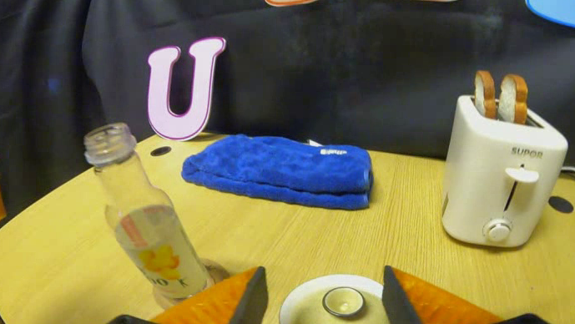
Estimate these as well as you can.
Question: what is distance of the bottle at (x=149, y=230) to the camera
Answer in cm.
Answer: 18.7 centimetres

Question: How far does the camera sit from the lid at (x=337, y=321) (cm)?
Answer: 15.5 centimetres

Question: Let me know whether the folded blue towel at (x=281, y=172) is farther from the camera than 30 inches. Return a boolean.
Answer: false

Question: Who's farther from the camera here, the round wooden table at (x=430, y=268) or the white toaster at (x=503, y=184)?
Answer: the round wooden table

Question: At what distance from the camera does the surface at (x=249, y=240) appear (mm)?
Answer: 330 millimetres

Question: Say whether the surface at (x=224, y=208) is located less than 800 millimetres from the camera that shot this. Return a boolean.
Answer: true

